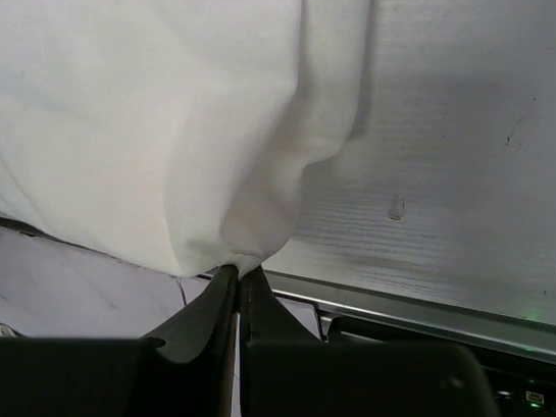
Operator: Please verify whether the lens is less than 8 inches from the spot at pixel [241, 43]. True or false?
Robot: true
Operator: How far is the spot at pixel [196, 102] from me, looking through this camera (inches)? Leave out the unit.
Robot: 5.1
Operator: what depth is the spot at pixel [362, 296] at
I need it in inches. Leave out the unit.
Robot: 7.8
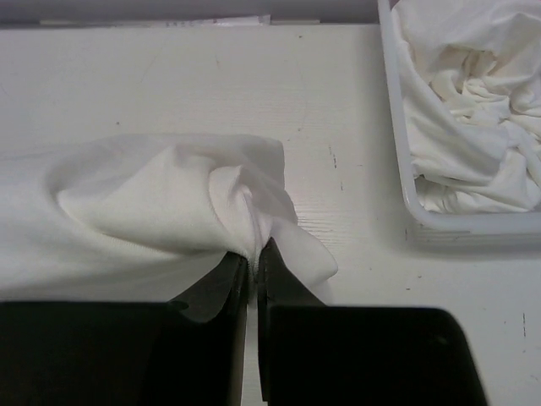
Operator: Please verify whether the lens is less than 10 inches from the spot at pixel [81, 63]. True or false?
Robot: false
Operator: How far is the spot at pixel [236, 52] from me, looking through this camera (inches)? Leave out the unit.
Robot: 20.1
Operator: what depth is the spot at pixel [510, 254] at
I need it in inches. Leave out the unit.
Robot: 16.5
